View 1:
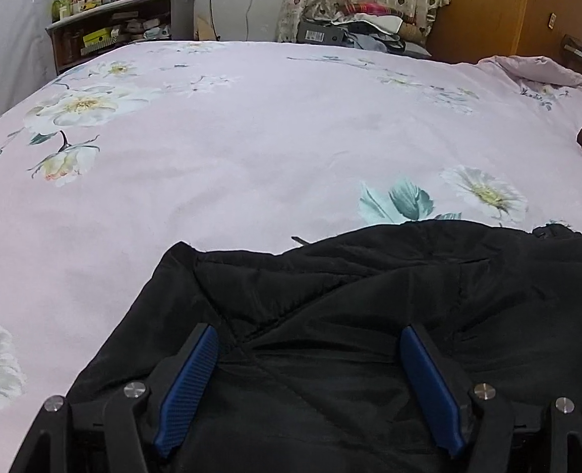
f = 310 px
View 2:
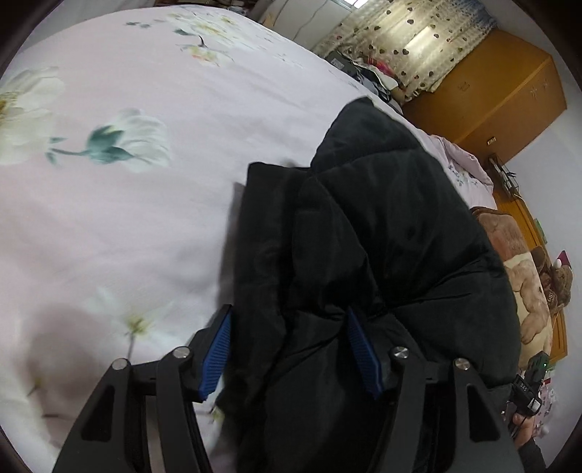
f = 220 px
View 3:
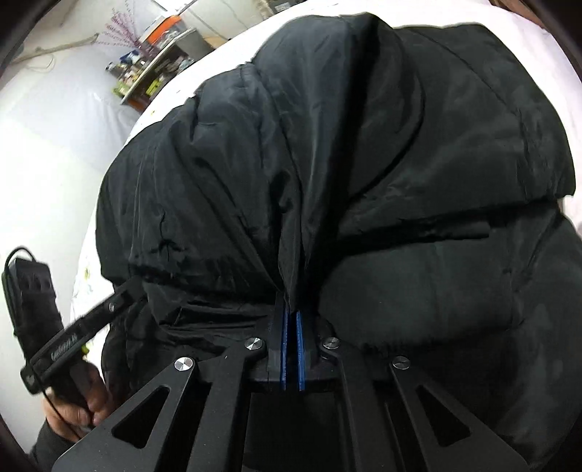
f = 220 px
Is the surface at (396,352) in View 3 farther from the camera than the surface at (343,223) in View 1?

no

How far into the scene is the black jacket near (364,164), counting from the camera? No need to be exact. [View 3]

~10cm

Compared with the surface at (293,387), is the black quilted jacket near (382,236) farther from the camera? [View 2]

yes

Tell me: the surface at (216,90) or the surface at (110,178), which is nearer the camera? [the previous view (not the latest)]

the surface at (110,178)

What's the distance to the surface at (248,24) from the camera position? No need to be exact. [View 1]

~145cm

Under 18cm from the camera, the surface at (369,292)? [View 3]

yes

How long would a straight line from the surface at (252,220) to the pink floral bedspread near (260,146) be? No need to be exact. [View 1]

~11cm

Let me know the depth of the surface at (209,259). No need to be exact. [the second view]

~11cm

